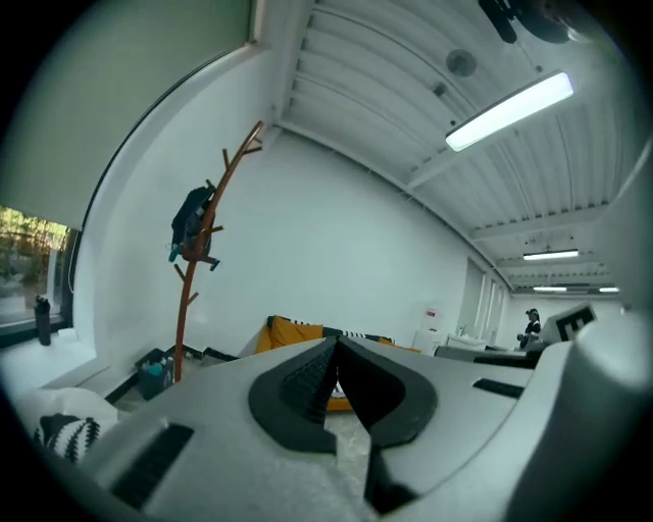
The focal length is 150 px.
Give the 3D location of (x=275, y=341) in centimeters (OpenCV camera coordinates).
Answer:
(-44.5, 62.6, 112.7)

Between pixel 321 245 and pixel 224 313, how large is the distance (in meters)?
1.190

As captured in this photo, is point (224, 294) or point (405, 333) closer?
point (224, 294)

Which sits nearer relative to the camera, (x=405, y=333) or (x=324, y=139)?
(x=324, y=139)

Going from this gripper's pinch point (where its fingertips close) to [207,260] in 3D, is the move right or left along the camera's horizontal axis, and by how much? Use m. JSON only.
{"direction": "left", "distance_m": 0.529}

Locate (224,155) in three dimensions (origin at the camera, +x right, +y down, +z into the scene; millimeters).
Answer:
(-415, -421, 461)

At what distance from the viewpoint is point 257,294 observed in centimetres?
139.1

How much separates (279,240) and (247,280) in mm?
501

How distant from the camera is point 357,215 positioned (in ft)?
5.830

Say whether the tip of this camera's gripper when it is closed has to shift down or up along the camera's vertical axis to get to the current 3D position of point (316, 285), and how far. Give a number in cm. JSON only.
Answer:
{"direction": "down", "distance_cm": 18.3}

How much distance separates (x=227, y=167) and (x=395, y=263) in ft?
6.314

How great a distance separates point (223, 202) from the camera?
1.305 meters

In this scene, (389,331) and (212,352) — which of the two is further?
(389,331)

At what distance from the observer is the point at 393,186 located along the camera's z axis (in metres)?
2.010

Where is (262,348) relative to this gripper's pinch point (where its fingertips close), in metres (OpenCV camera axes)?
(-0.492, 0.546, 0.848)

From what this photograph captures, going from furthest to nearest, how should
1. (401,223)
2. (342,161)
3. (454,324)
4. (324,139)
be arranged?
(454,324) > (401,223) > (342,161) > (324,139)

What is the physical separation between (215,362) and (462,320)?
4.035m

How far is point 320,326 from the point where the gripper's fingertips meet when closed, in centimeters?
148.3

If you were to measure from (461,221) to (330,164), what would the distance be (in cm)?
253.2

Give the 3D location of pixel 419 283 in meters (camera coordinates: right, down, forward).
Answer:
(1.269, 0.301, 2.050)

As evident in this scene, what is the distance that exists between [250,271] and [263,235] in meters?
0.379

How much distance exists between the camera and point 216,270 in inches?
50.00

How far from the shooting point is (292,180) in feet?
5.090

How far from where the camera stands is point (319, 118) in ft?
4.754

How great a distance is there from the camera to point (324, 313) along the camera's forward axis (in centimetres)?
159.1

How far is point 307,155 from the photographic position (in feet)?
5.348

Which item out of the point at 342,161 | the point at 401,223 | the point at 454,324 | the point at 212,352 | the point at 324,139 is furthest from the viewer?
the point at 454,324
